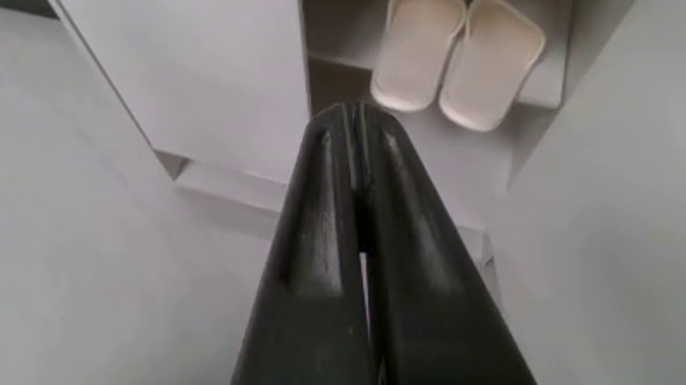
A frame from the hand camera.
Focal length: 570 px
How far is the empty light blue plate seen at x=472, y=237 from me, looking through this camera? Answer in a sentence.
I don't see any empty light blue plate in this image.

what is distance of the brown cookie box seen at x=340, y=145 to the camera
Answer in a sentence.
I can't answer that: there isn't a brown cookie box in the photo.

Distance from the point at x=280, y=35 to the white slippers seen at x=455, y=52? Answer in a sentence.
The actual distance between the white slippers seen at x=455, y=52 and the point at x=280, y=35 is close to 19.5 centimeters.

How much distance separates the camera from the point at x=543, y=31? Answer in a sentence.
Seen from the camera, the point at x=543, y=31 lies at a depth of 57.8 centimeters.

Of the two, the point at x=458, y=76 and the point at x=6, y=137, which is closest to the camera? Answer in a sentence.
Of the point at x=458, y=76 and the point at x=6, y=137, the camera is closer to the point at x=458, y=76.

